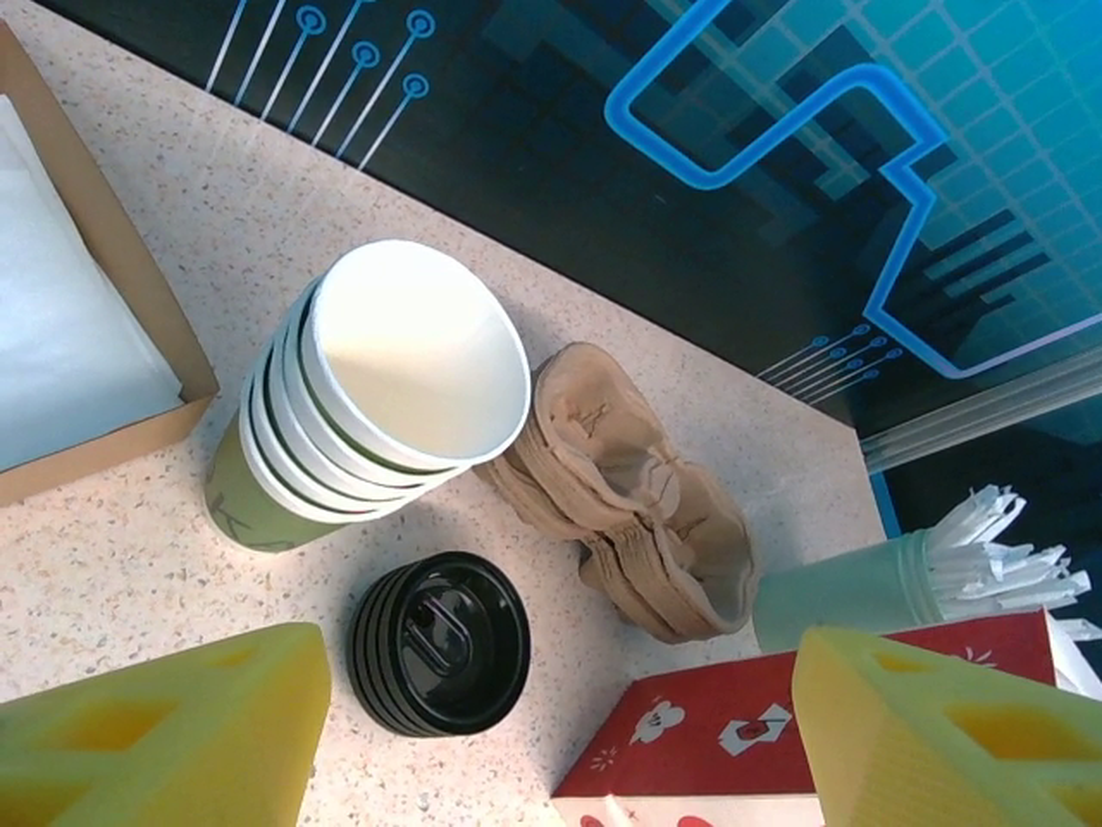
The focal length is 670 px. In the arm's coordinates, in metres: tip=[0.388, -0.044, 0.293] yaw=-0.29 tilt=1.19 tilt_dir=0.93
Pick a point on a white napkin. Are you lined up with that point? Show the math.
White napkin: at (86, 374)
Going straight down, the gripper lands at: (118, 784)
Error right in the picture ≈ -0.073 m
Error up in the picture ≈ 0.162 m
Picture right, in the arm's axes = (cos(yaw), sin(yaw)) = (cos(-0.29), sin(-0.29)) = (0.958, -0.286)
Picture up, in the arm's axes = (-sin(yaw), cos(yaw)) = (0.286, 0.958)
Move = error right * picture right + error up * picture up = -0.073 * (0.958, -0.286) + 0.162 * (0.286, 0.958) = (-0.024, 0.176) m
Target = tip + move = (0.388, -0.044) + (-0.024, 0.176) = (0.364, 0.132) m
Length of the move = sqrt((-0.024)^2 + 0.176^2) = 0.178 m
Lined up (within 0.02 m)? 0.178 >= 0.02, so no
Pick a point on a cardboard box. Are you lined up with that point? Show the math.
Cardboard box: at (112, 240)
Going straight down, the gripper lands at: (118, 784)
Error right in the picture ≈ -0.088 m
Error up in the picture ≈ 0.224 m
Picture right, in the arm's axes = (cos(yaw), sin(yaw)) = (cos(-0.29), sin(-0.29)) = (0.958, -0.286)
Picture up, in the arm's axes = (-sin(yaw), cos(yaw)) = (0.286, 0.958)
Move = error right * picture right + error up * picture up = -0.088 * (0.958, -0.286) + 0.224 * (0.286, 0.958) = (-0.020, 0.240) m
Target = tip + move = (0.388, -0.044) + (-0.020, 0.240) = (0.368, 0.196) m
Length of the move = sqrt((-0.020)^2 + 0.240^2) = 0.241 m
Lined up (within 0.02 m)? 0.241 >= 0.02, so no
